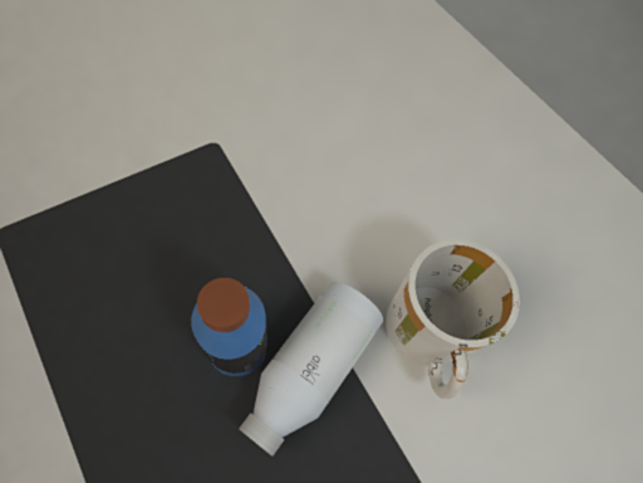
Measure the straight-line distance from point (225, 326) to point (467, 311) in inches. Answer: 8.4 inches
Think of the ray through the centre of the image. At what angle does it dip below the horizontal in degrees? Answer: 65°
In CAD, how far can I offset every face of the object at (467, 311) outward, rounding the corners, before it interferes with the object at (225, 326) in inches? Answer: 3.8 inches
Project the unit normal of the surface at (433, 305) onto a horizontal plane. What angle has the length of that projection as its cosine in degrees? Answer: 90°
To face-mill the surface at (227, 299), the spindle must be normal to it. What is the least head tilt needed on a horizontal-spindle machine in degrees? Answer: 90°
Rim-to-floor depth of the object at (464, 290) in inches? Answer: 3.2 inches
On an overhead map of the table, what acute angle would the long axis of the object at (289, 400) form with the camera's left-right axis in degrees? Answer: 54°
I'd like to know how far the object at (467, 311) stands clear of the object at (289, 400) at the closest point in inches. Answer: 0.3 inches
